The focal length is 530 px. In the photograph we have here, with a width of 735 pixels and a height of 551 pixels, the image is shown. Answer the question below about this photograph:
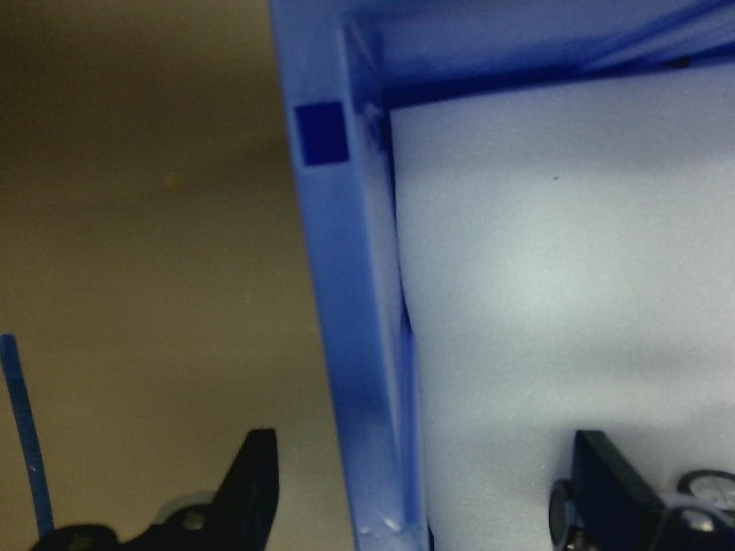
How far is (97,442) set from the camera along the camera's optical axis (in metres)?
0.266

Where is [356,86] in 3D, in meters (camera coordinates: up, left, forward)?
(0.036, 0.003, 0.101)

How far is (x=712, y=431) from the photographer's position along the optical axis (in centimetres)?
22.5

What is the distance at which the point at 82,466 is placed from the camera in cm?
27.0

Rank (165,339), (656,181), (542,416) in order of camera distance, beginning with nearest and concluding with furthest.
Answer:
(656,181) < (542,416) < (165,339)

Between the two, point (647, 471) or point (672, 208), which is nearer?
point (672, 208)

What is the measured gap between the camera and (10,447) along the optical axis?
0.886ft

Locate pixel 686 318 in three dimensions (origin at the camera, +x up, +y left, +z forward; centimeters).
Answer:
(-1.7, -12.4, 21.0)

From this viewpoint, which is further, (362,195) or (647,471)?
(647,471)

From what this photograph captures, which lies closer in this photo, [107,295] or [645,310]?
[645,310]

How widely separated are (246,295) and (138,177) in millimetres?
70

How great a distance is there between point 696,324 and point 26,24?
300mm

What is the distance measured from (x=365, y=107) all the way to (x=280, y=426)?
182 mm

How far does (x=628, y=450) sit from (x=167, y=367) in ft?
0.697

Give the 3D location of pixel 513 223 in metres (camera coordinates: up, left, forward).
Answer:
(0.020, -0.054, 0.204)

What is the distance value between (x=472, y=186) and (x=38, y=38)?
191 millimetres

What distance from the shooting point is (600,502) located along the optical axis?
0.407 feet

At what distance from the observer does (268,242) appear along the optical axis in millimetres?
237

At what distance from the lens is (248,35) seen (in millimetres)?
217

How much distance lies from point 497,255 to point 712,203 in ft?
0.263

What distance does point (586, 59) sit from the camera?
0.551 ft

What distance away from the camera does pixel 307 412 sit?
254 mm

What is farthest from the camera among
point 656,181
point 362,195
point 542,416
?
point 542,416
